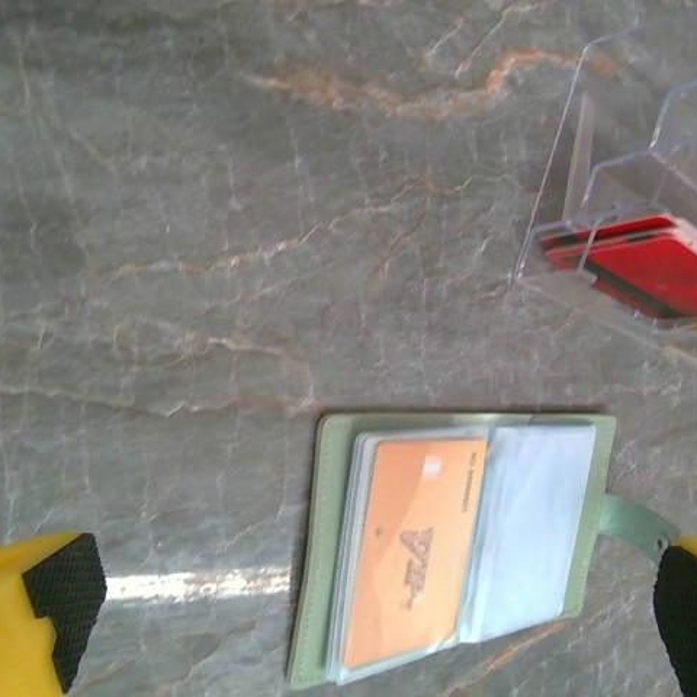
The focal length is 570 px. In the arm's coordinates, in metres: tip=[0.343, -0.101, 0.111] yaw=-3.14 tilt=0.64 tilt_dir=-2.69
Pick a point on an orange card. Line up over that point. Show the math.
Orange card: pixel (423, 507)
Where the gripper would land: (201, 414)
Gap right in the picture ≈ 0.077 m
Gap up in the picture ≈ -0.047 m
Picture right, in the arm's axes = (cos(yaw), sin(yaw)) = (cos(-3.14), sin(-3.14)) = (-1.000, -0.002)
Picture up, in the arm's axes = (-sin(yaw), cos(yaw)) = (0.002, -1.000)
Move = gap right × picture right + gap up × picture up = 0.077 × (-1.000, -0.002) + (-0.047) × (0.002, -1.000) = (-0.077, 0.047) m
New position = tip + move = (0.343, -0.101) + (-0.077, 0.047) = (0.266, -0.054) m
Distance to move = √((-0.077)² + 0.047²) = 0.090 m
Already lined up (within 0.02 m)? 0.090 ≥ 0.02, so no
